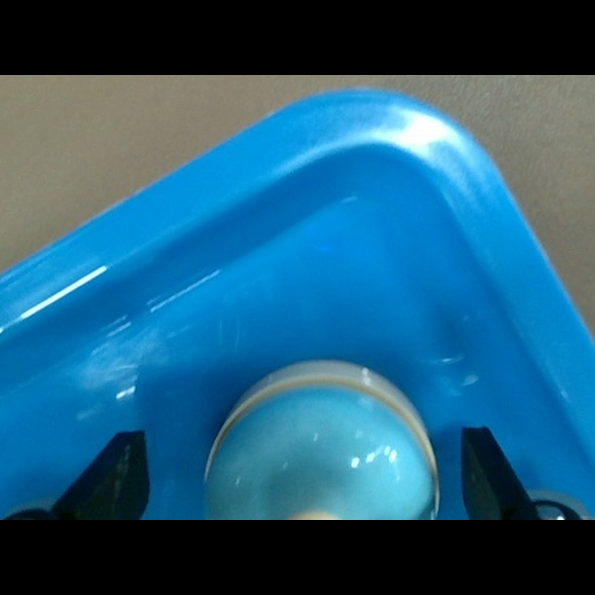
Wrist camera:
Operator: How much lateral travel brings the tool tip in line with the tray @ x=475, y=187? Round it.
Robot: Right by 4 cm.
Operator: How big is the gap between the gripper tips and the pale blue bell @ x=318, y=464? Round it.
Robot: Around 4 cm.
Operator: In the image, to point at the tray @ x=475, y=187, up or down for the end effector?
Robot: Up.
